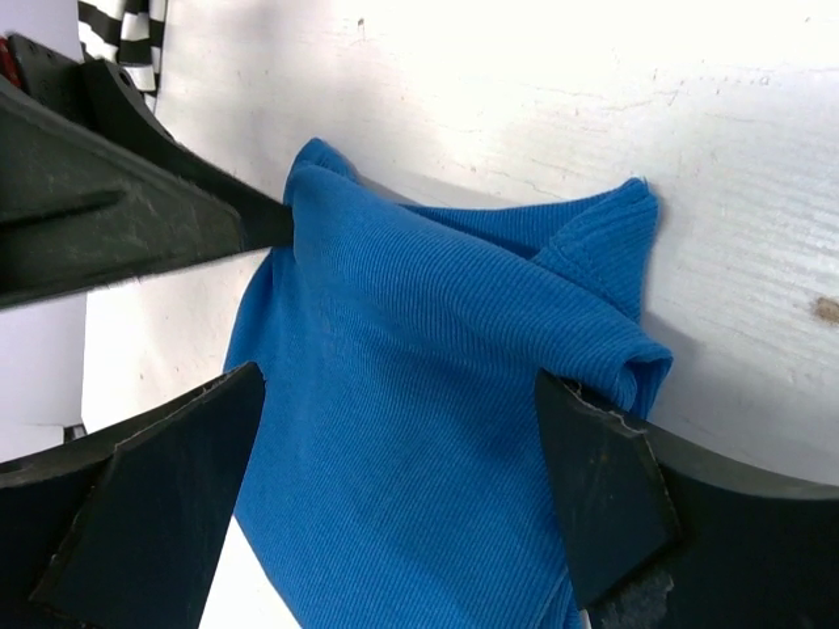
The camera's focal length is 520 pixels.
The distance separating the blue cloth at pixel x=395, y=507 from the fingertips is five centimetres.
